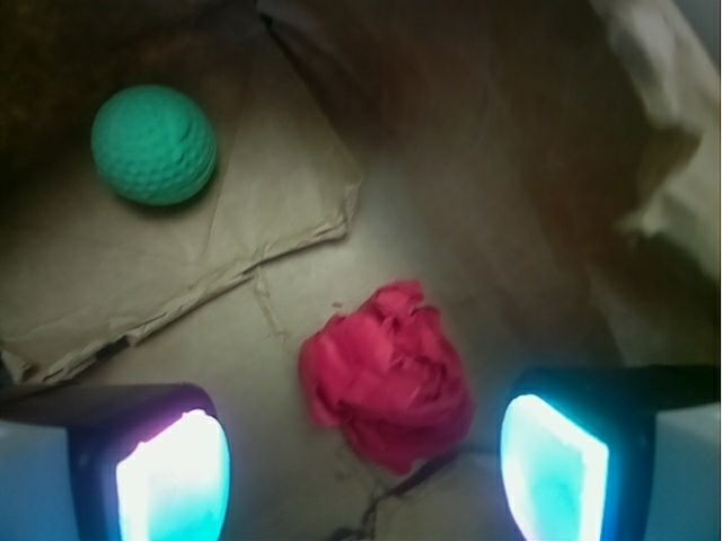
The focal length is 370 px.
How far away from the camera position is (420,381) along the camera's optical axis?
0.336 feet

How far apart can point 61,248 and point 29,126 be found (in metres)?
0.050

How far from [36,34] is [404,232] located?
149mm

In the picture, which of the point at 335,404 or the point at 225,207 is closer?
the point at 335,404

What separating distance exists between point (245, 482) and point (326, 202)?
0.359 ft

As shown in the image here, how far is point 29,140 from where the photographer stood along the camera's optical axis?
0.136 meters

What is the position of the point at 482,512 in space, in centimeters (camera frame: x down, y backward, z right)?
(9.0, -13.6, 5.3)

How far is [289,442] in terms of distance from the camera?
0.136m

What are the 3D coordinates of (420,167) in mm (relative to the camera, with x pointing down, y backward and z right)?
(-41, -138, 29)

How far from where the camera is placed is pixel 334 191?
0.483 ft

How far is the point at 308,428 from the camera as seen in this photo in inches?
5.38

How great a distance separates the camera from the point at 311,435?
136mm

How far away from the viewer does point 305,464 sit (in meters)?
0.135

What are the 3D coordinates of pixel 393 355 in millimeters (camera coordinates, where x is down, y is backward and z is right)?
(21, -100, 13)

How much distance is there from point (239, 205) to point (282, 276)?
1.28 inches

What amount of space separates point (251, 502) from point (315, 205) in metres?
0.113

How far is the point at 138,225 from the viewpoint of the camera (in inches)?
5.53

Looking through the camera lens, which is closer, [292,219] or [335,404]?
[335,404]

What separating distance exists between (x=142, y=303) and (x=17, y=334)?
48mm

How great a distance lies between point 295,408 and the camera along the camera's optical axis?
13.7 centimetres
